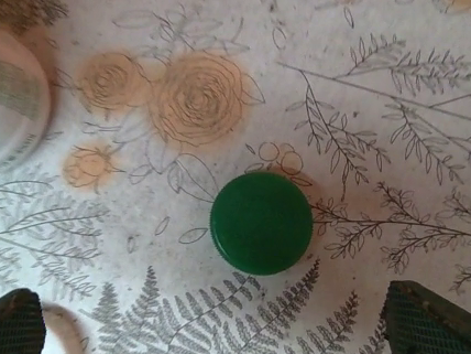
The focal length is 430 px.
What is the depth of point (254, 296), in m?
0.168
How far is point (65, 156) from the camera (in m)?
0.188
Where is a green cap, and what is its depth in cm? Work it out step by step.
Position in the image: (261, 213)
Edges: (261, 172), (261, 274)
Span in the image = 274 - 172 = 102 px
True span ≈ 3.8 cm
Distance from the camera = focal length · true span / span in the image = 430 · 3.8 / 102 = 16.0 cm
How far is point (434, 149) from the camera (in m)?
0.168
